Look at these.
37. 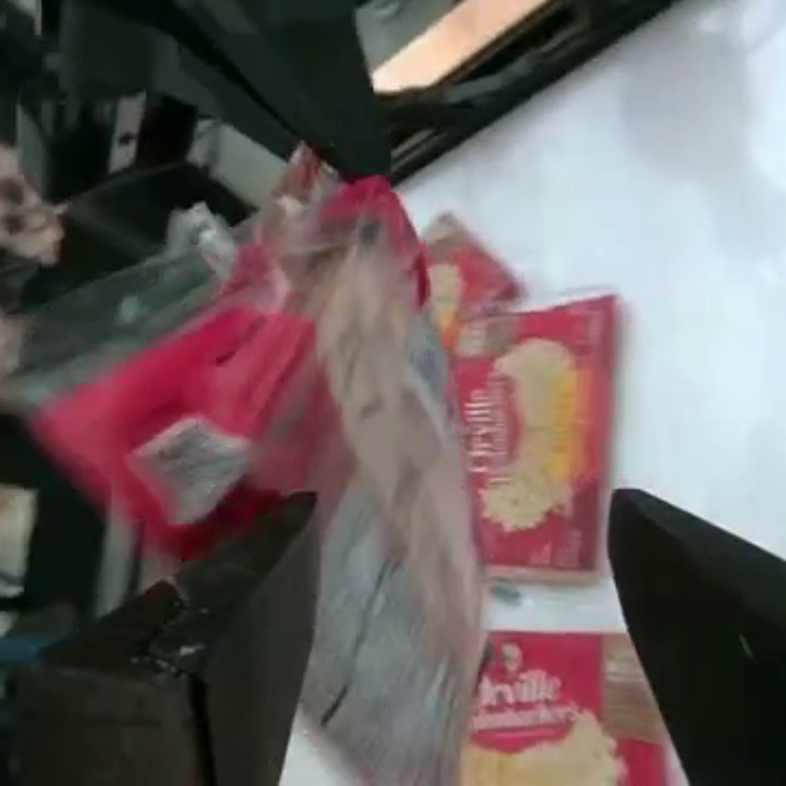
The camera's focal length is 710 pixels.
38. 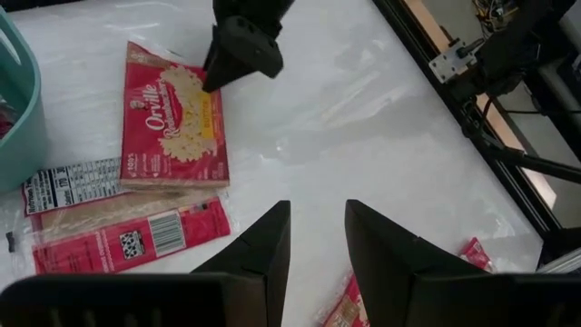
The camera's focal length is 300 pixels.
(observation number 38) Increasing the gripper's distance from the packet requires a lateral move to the right.
